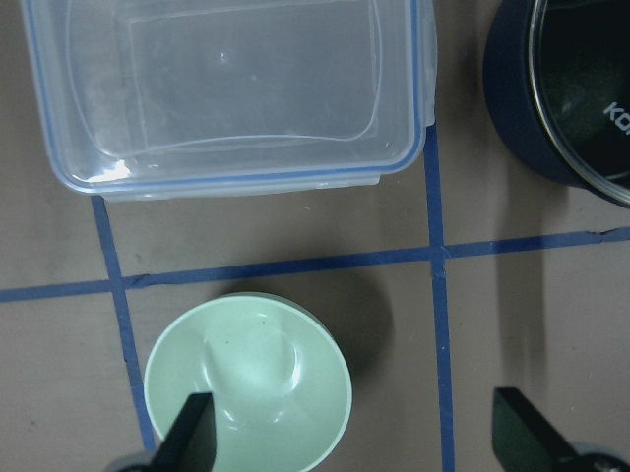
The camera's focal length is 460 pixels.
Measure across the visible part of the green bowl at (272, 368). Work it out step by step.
Actual size ≈ 13.2 cm
Edge pixels: (145, 382), (349, 382)
Apparent size = 349 − 145 = 204 px
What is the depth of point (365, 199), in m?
0.321
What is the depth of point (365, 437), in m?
0.359
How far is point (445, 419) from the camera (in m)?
0.352
